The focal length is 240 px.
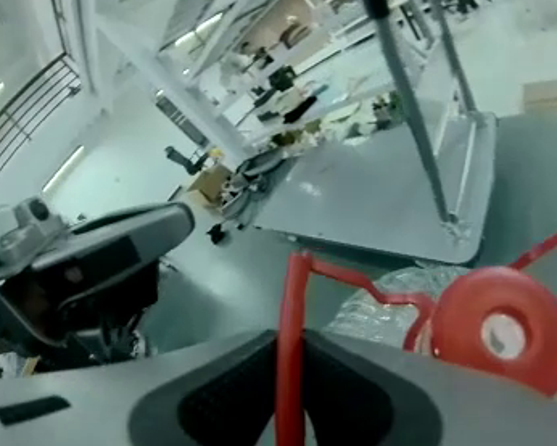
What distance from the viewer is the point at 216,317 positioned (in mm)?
1373

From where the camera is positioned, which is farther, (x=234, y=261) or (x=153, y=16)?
(x=153, y=16)

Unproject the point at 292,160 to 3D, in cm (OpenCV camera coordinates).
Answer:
(11.9, -55.7, 210.7)

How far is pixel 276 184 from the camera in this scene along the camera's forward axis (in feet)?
6.54

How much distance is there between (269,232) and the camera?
157.4 cm

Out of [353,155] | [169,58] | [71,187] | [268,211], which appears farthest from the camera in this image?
[71,187]

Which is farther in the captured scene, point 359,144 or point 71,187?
point 71,187

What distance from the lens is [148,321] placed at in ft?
6.72

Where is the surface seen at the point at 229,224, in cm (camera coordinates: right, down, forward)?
(-43.8, 1.5, 214.7)

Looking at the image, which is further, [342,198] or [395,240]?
[342,198]

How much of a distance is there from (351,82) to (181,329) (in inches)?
80.88

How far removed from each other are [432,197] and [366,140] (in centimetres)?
57.2

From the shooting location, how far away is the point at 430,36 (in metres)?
1.13

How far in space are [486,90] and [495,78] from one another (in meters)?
0.23

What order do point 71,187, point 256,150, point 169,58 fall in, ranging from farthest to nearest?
1. point 71,187
2. point 256,150
3. point 169,58

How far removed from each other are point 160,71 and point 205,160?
129.45 inches

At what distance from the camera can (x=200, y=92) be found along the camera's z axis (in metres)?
2.28

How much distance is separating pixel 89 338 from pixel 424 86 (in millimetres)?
640

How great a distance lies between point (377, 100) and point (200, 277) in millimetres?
1954

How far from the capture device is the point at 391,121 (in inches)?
61.22

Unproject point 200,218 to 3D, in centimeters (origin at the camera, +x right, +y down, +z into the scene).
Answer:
(-95.6, -5.7, 291.4)

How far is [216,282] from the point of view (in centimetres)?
163.6

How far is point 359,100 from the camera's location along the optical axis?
4.243 ft
